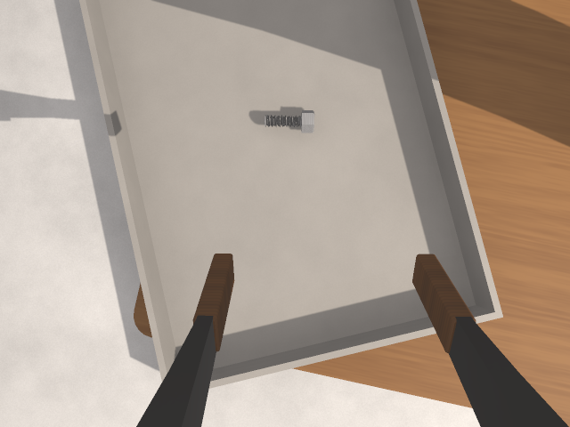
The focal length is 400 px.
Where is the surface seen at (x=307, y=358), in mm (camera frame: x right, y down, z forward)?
(13, 81, 224)

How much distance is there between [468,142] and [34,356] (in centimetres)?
30.8

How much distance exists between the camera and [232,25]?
0.26 m

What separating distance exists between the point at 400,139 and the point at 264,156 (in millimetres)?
87

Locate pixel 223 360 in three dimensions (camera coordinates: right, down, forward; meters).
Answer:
(-0.038, 0.091, 0.247)

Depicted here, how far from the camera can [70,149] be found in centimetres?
26.1

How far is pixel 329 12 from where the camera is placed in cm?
26.0

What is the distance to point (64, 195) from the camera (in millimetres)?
260

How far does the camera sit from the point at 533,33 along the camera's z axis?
26.1 cm

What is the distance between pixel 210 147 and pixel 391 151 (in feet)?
0.38

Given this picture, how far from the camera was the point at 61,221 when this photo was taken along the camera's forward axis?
259 millimetres

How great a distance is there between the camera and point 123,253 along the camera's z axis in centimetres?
25.7

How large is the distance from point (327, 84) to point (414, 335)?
0.530 feet

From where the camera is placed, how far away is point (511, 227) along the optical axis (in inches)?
9.97
